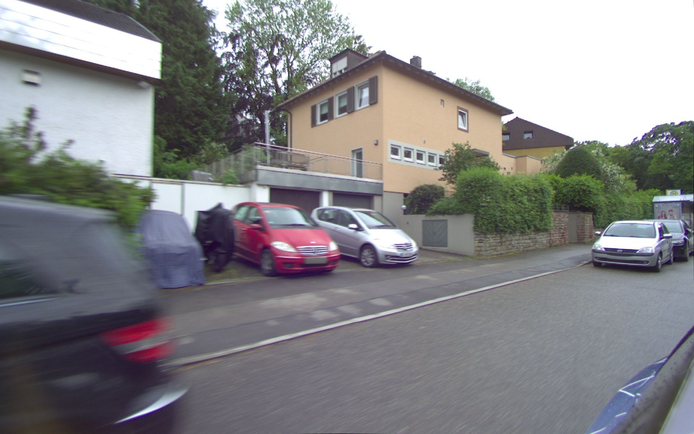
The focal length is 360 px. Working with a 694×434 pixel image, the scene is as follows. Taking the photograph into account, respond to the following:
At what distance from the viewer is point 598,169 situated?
2286 cm

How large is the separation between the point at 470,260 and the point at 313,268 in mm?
6050

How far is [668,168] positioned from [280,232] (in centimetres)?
7301

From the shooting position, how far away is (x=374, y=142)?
1758cm

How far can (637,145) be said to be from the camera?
65.9 m

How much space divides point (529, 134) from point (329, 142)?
3450 cm

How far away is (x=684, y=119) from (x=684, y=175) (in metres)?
9.59

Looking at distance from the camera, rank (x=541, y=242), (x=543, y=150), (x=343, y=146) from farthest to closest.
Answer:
(x=543, y=150), (x=343, y=146), (x=541, y=242)

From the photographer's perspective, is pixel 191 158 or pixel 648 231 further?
pixel 191 158

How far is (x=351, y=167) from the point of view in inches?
743

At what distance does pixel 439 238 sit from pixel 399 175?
4298 mm

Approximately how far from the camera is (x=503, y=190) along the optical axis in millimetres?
13862

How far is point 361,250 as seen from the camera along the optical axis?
33.0 ft

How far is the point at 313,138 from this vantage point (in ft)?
70.8

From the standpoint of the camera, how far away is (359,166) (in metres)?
19.2

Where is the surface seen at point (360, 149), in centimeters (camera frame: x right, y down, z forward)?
(96, -316, 1872)

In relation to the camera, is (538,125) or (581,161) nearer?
(581,161)

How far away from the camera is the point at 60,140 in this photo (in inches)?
381

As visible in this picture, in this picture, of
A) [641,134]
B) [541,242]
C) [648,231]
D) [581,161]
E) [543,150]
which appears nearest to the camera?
[648,231]

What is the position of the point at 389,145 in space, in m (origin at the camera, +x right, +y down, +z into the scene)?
(2.29, -3.13, 17.30)

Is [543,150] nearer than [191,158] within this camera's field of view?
No

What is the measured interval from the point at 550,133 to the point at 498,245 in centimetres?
3387

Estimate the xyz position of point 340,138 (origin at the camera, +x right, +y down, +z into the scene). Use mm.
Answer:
(-83, -3896, 19618)
